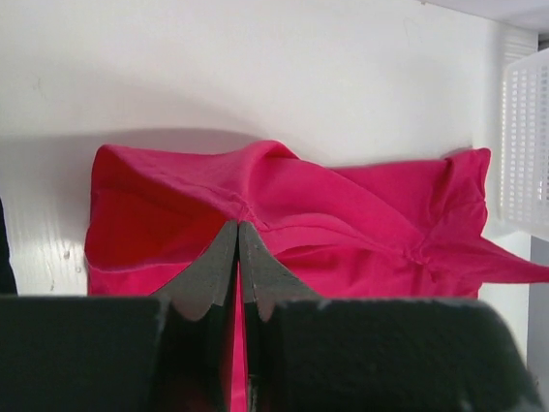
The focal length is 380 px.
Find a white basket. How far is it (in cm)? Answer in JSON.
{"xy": [524, 198], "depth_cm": 61.3}
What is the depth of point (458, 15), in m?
0.534
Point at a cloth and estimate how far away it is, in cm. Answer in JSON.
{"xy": [392, 230], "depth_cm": 45.8}
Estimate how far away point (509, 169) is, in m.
0.630
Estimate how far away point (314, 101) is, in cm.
38.7
